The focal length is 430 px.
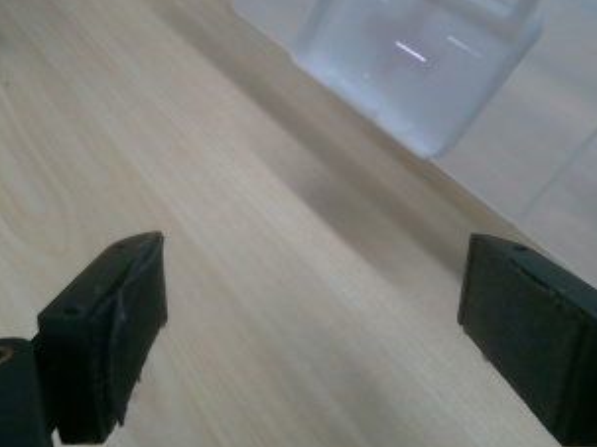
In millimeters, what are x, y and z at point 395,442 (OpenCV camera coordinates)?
(32, 73, 145)

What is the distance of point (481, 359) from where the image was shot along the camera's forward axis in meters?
0.157

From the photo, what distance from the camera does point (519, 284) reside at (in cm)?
8.4

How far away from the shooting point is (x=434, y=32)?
0.131 metres

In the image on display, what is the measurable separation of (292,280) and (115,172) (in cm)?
10.0

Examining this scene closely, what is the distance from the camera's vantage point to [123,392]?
0.238ft

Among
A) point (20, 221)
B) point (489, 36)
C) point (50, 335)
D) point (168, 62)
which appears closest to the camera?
point (50, 335)

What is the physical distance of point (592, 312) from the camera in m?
0.070

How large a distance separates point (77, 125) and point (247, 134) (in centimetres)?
8.8

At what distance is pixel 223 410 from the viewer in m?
0.148

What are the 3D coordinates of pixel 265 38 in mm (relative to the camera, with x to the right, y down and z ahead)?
(-19, -104, 239)

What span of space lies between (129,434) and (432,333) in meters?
0.115

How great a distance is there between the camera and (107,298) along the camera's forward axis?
6.9 cm

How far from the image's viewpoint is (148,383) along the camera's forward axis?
0.153 m

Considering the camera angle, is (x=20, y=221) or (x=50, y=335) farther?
(x=20, y=221)

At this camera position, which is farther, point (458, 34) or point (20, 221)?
point (20, 221)

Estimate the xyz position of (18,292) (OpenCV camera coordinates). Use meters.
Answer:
(-0.116, 0.029, 0.169)

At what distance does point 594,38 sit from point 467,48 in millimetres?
161

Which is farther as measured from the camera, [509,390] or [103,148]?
[103,148]

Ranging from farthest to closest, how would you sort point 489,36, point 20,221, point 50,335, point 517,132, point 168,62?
point 168,62 > point 517,132 > point 20,221 > point 489,36 > point 50,335

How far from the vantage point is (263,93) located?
0.220m

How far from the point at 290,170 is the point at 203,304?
7.2 cm

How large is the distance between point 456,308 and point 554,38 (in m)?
0.166
